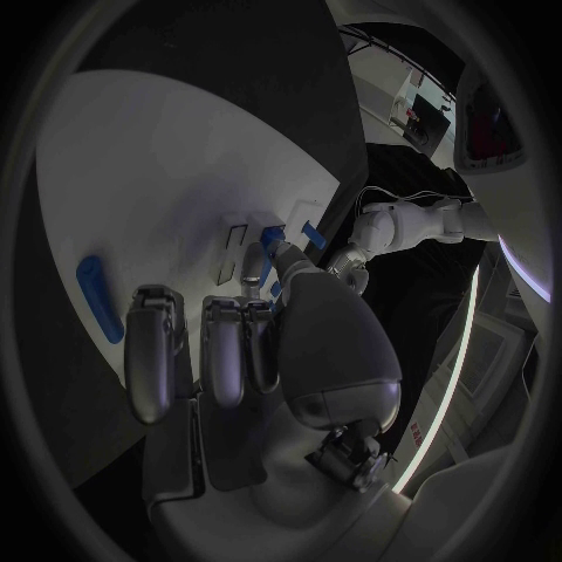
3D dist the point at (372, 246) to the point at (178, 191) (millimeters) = 390
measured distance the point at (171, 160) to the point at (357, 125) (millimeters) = 292
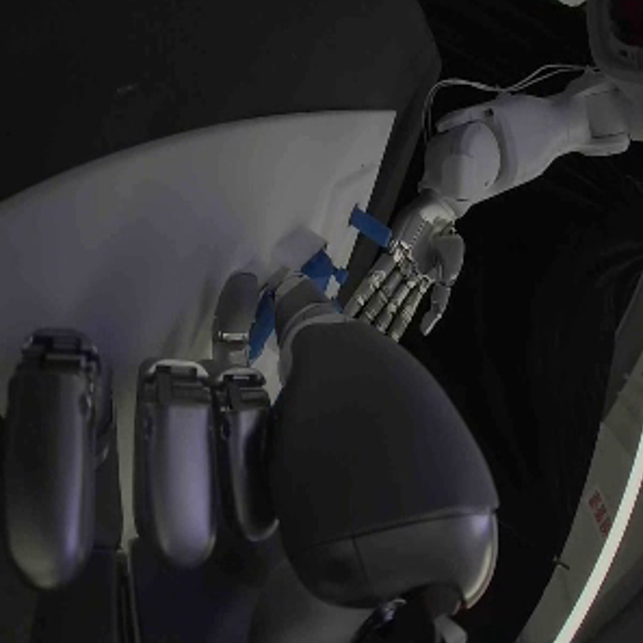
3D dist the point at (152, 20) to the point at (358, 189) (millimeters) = 263
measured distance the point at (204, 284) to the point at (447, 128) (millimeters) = 407
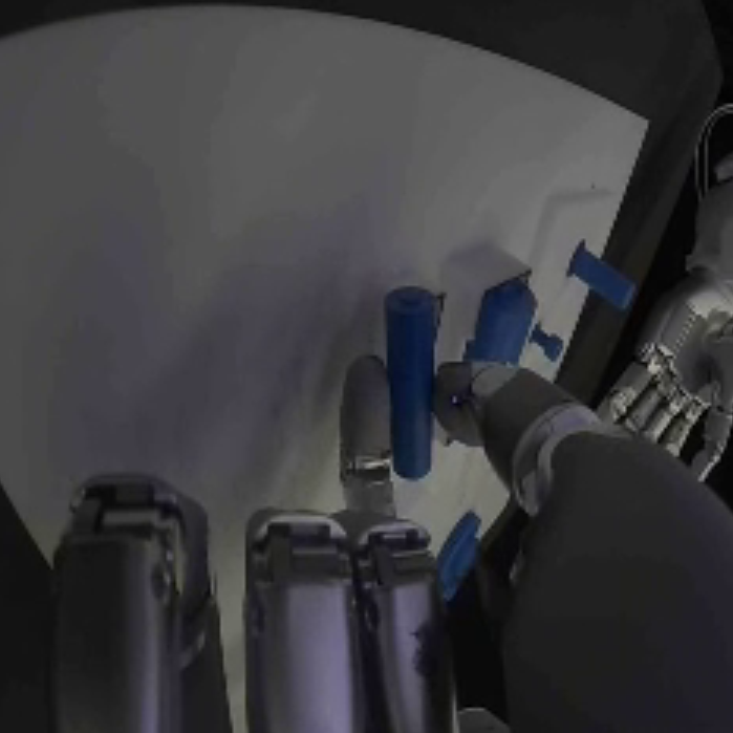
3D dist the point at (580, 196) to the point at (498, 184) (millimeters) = 100
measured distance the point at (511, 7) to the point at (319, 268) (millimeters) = 96
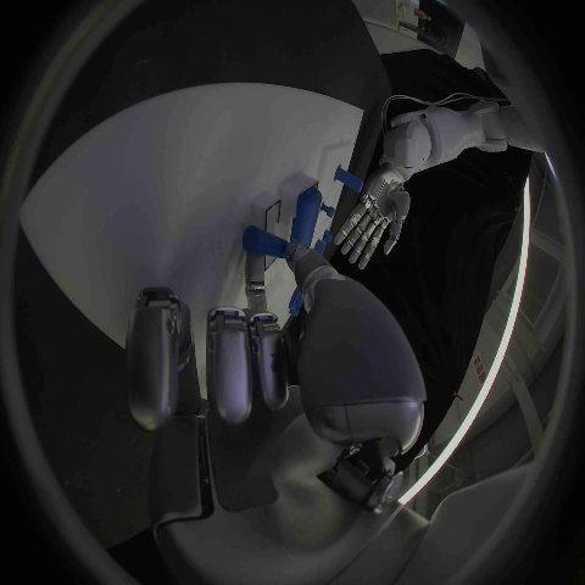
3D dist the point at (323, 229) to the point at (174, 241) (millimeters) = 289
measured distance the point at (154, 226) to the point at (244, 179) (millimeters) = 63
